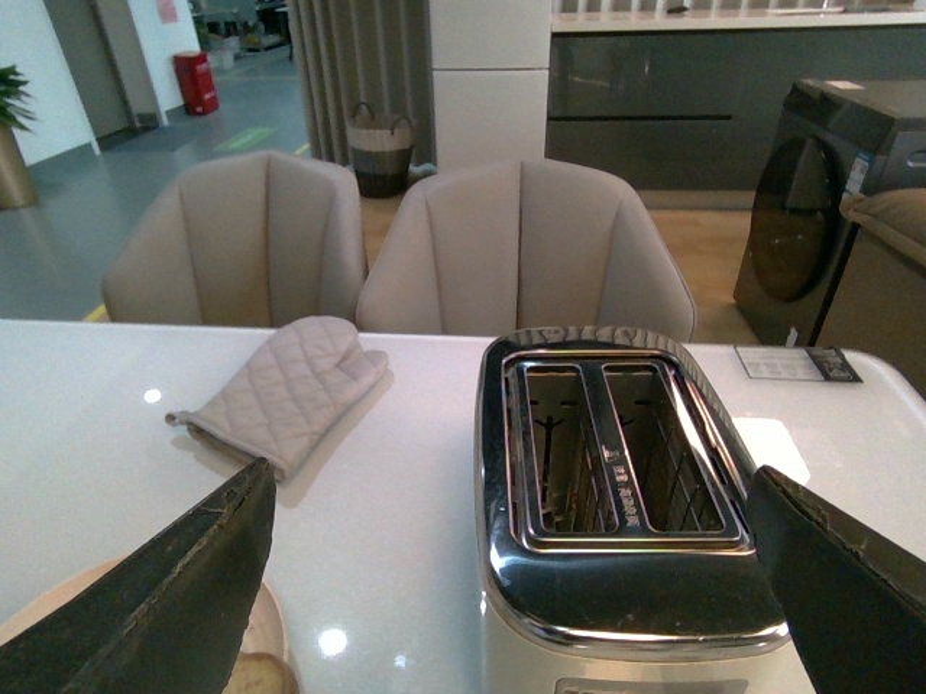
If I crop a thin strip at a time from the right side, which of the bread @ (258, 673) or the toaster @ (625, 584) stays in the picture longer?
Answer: The bread.
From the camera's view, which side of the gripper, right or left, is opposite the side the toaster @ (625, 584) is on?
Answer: Left.
